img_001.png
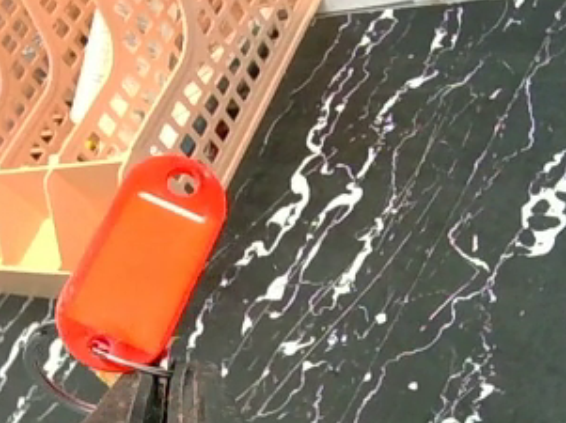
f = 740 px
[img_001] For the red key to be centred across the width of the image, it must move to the right.
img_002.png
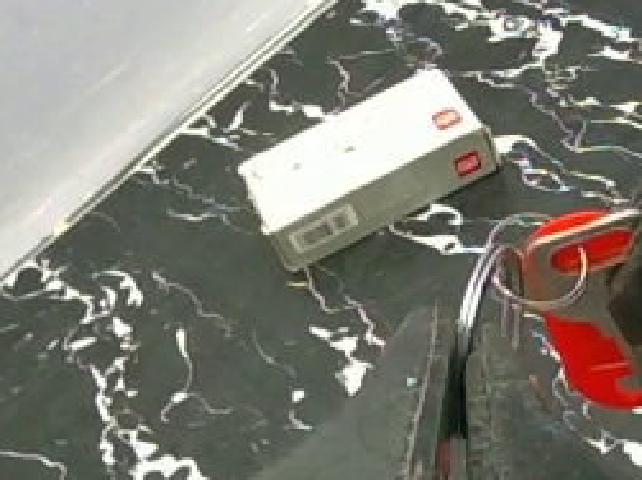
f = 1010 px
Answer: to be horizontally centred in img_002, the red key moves left.
